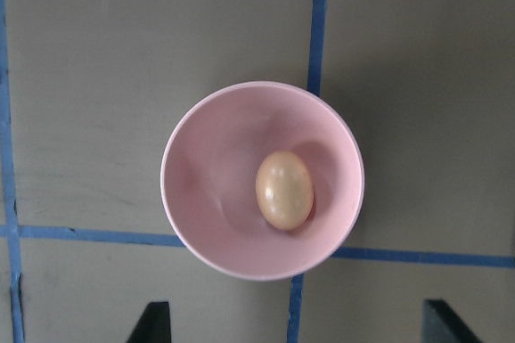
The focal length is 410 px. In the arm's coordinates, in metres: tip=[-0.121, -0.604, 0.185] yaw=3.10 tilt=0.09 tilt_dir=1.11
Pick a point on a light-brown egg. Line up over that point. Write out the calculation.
Light-brown egg: pixel (283, 183)
Spot straight below the gripper: (285, 209)
Offset right in the image: about -0.002 m
Offset up in the image: about 0.018 m
Image right, in the arm's axes = (cos(yaw), sin(yaw)) = (cos(3.10), sin(3.10)) = (-0.999, 0.042)
Image up, in the arm's axes = (-sin(yaw), cos(yaw)) = (-0.042, -0.999)
Move = offset right * image right + offset up * image up = -0.002 * (-0.999, 0.042) + 0.018 * (-0.042, -0.999) = (0.001, -0.018) m
New position = tip + move = (-0.121, -0.604) + (0.001, -0.018) = (-0.120, -0.622) m
Length of the move = sqrt(0.001^2 + (-0.018)^2) = 0.018 m
Lined up to begin with (within 0.02 m)? 0.018 < 0.02, so yes
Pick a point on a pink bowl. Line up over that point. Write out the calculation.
Pink bowl: pixel (218, 145)
Spot straight below the gripper: (285, 209)
Offset right in the image: about -0.051 m
Offset up in the image: about 0.042 m
Image right, in the arm's axes = (cos(yaw), sin(yaw)) = (cos(3.10), sin(3.10)) = (-0.999, 0.042)
Image up, in the arm's axes = (-sin(yaw), cos(yaw)) = (-0.042, -0.999)
Move = offset right * image right + offset up * image up = -0.051 * (-0.999, 0.042) + 0.042 * (-0.042, -0.999) = (0.049, -0.044) m
New position = tip + move = (-0.121, -0.604) + (0.049, -0.044) = (-0.072, -0.648) m
Length of the move = sqrt(0.049^2 + (-0.044)^2) = 0.066 m
Lined up to begin with (within 0.02 m)? 0.066 >= 0.02, so no
